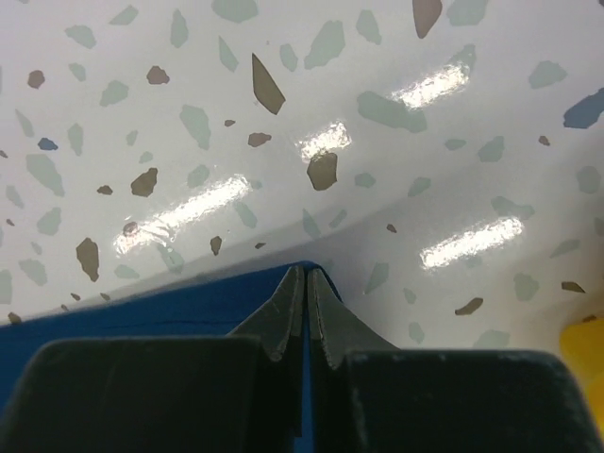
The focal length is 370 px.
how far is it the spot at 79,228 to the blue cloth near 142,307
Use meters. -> 0.055 m
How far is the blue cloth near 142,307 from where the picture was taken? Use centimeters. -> 19.9 cm
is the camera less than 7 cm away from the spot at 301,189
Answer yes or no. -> no
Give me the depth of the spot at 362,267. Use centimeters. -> 18.1 cm
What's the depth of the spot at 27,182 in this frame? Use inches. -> 7.8 in
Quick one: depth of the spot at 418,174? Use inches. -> 6.5 in
